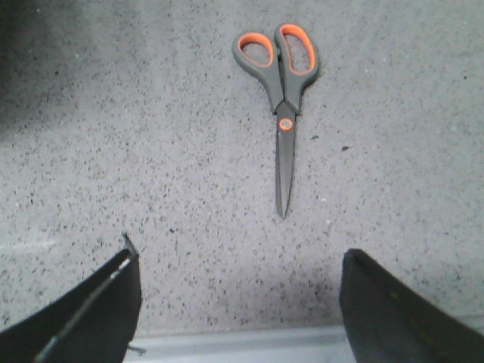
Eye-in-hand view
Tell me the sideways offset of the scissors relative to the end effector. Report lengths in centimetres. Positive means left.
-3.8

